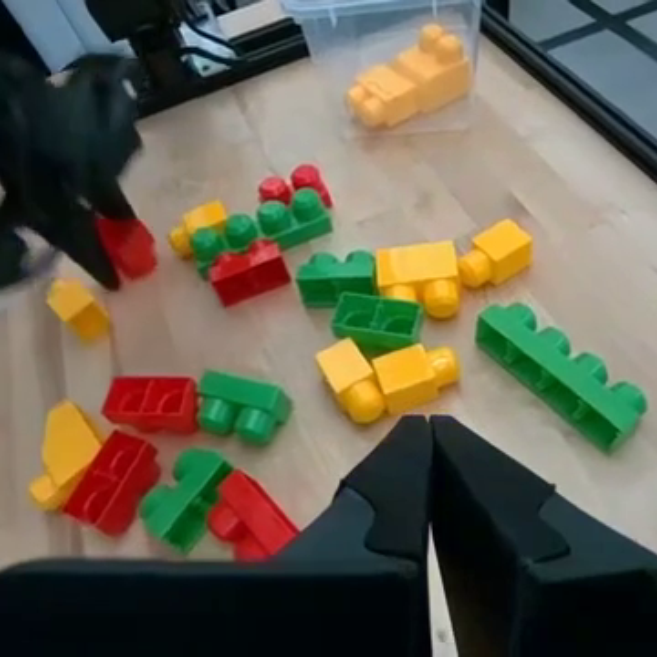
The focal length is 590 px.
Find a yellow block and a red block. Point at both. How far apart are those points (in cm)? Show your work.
Yellow block: pixel (500, 256), depth: about 45.9 cm
Red block: pixel (249, 521), depth: about 36.6 cm
Offset in the image plane: about 24.9 cm
Depth offset = 45.9 - 36.6 = 9.3 cm
Total distance = sqrt(offset in the image plane^2 + depth offset^2) = sqrt(24.9^2 + 9.3^2) = 26.6 cm
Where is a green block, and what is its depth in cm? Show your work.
Position in the image: (601, 409)
Edge pixels: (481, 311), (633, 429)
Span in the image = sqrt((633 - 481)^2 + (429 - 311)^2) = 192 px
Real span: about 12.9 cm
Depth = focal length * real span / span in the image = 590 * 12.9 / 192 = 39.6 cm
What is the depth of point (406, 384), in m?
0.41
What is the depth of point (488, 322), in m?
0.42
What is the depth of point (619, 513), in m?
0.36
